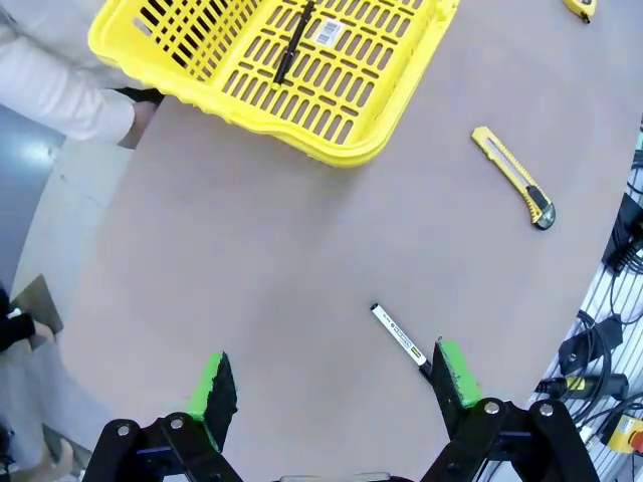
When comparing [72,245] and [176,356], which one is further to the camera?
[72,245]

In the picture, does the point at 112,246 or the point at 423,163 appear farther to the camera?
the point at 112,246

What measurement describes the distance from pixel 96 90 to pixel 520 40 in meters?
0.574

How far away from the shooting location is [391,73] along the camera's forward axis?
384 mm

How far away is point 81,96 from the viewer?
14.60 inches

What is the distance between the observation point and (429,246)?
39.0 centimetres

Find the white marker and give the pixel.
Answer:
(400, 336)

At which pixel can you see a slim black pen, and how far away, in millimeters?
(292, 47), 381 millimeters

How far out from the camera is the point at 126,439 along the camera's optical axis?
0.082m

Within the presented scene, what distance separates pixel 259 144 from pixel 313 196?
88 mm

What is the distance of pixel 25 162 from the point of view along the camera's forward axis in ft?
4.646

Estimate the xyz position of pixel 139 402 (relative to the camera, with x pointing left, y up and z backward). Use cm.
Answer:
(24.6, -21.5, -41.9)

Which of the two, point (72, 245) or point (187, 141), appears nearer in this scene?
point (187, 141)

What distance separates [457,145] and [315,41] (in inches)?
8.17

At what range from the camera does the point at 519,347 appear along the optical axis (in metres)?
0.383

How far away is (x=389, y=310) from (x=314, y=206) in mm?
142

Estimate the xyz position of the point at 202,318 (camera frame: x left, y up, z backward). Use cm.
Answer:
(13.9, -8.9, -41.0)

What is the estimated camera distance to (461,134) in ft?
1.267

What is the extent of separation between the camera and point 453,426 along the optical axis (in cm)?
10.5
